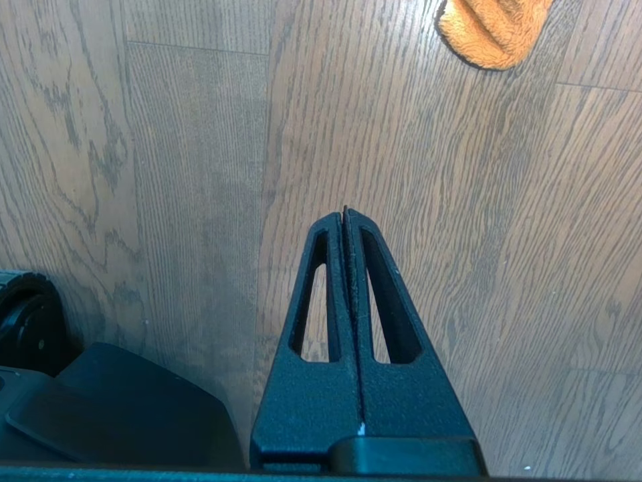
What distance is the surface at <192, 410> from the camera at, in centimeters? About 46.3 cm from the camera.
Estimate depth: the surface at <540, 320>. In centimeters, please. Approximately 49.5 cm.
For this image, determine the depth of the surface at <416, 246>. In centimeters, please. The depth is 44.9 cm.
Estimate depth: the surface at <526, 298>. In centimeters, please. I'd say 47.9 cm.
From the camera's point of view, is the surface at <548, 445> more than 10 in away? yes
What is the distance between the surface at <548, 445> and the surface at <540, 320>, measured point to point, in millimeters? It's about 217 mm.
